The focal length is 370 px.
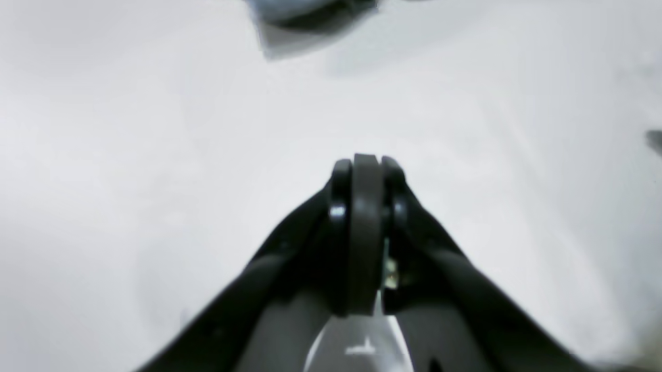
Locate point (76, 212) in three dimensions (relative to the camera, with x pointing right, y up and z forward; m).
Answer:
(-0.167, -0.018, 0.254)

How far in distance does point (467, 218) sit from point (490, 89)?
100mm

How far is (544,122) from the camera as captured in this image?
26.2 centimetres

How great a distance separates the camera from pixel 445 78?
0.273m

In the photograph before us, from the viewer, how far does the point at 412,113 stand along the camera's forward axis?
10.52 inches

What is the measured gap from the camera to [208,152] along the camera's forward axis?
26.7cm

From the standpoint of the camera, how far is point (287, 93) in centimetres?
27.7

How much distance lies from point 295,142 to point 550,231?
0.188m

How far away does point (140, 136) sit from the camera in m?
0.272

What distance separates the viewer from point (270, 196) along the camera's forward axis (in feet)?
0.834

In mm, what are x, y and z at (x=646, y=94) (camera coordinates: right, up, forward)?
(234, 68, 257)

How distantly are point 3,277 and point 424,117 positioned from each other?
296 millimetres

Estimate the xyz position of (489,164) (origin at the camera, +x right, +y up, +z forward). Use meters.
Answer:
(0.114, 0.015, 0.256)

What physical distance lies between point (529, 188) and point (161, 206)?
254 millimetres

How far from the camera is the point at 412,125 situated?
264 mm

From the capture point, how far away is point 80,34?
0.982 ft

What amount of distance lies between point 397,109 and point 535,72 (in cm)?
11.0

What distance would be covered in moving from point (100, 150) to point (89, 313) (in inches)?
4.33
